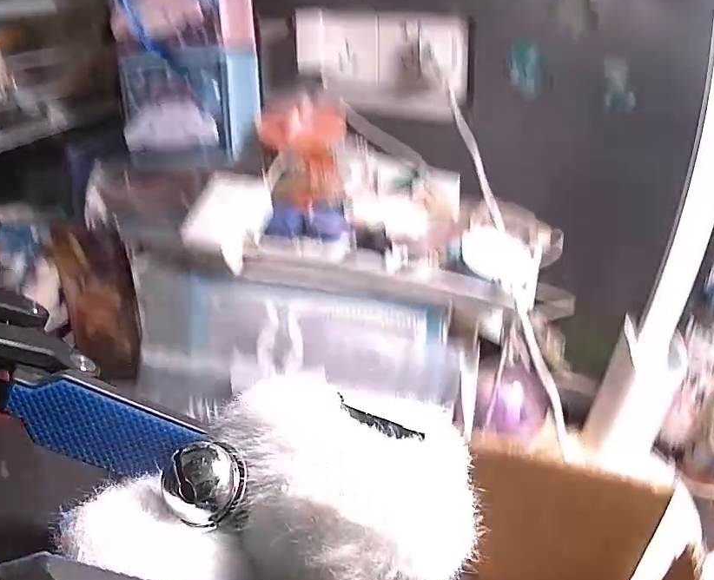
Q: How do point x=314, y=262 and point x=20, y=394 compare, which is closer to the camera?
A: point x=20, y=394
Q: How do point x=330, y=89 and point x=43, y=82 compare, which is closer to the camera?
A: point x=43, y=82
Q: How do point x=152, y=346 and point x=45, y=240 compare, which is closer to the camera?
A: point x=152, y=346
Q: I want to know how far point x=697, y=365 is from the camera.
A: about 39.1 centimetres
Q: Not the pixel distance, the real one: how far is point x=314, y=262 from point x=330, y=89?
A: about 22.6 centimetres
